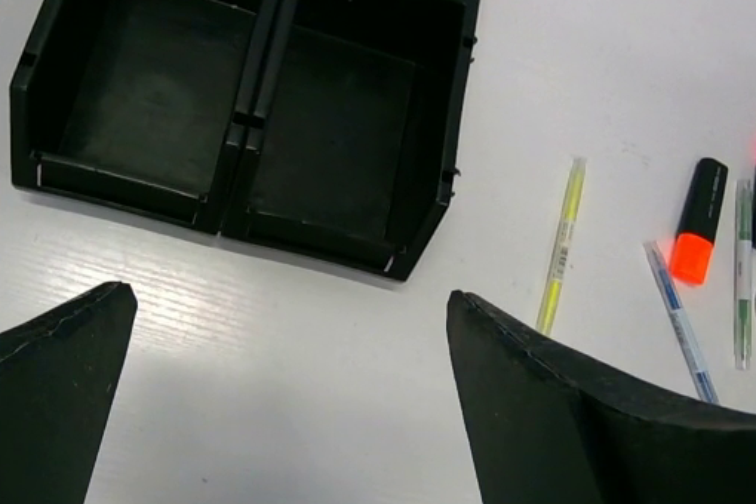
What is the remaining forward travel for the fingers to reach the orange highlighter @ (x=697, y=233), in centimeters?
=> 20.0 centimeters.
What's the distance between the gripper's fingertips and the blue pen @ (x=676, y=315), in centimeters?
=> 40.1 centimeters.
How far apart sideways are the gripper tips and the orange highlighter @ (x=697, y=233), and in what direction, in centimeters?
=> 29.9 centimeters right.
